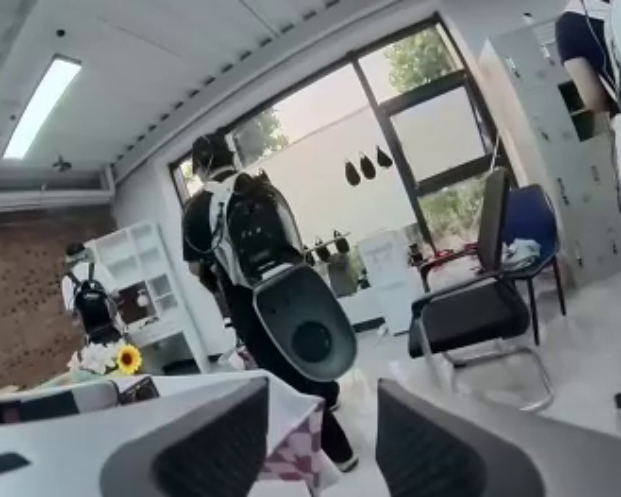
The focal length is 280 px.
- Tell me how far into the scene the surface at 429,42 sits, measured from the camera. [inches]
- I'd estimate 90.8 in.
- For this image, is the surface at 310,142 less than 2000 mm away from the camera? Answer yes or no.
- no
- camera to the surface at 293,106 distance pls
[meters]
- Looks like 2.916 m.
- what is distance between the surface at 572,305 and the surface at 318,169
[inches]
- Straight line: 99.2 in.
